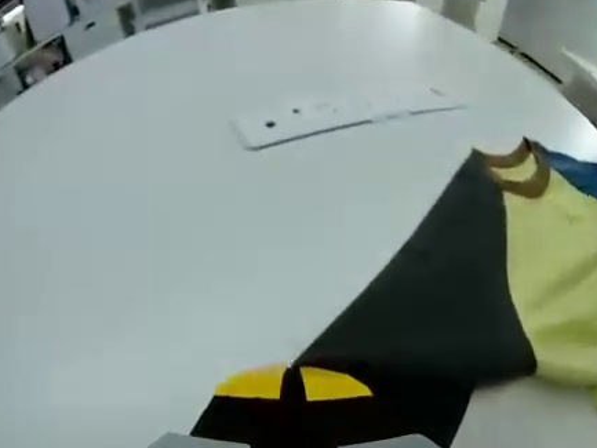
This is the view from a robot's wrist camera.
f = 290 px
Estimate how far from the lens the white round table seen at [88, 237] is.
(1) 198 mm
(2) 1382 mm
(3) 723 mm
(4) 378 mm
1
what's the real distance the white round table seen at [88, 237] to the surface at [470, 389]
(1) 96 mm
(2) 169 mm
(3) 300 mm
3
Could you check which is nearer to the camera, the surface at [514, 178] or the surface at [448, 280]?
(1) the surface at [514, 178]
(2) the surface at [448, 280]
2
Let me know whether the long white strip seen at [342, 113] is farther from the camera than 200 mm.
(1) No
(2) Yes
2
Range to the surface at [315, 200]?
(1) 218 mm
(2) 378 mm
1
